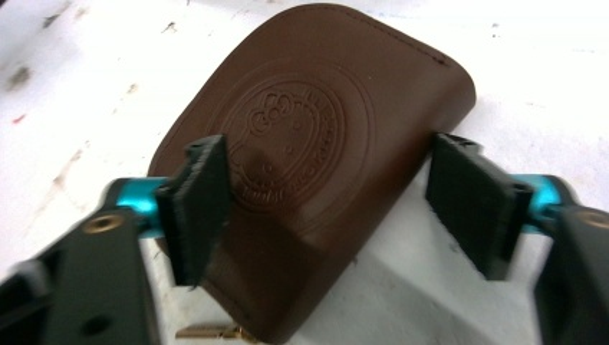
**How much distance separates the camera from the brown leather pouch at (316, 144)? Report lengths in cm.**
9.6 centimeters, roughly.

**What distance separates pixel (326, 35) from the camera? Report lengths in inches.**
Pixel (326, 35) sits about 4.3 inches away.

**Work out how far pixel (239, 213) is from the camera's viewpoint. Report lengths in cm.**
Depth: 10.0 centimeters.

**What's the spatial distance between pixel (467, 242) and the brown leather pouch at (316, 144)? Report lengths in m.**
Best guess: 0.049 meters.

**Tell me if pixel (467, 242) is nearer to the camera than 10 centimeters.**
yes

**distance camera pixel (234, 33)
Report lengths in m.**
Close to 0.179 meters.

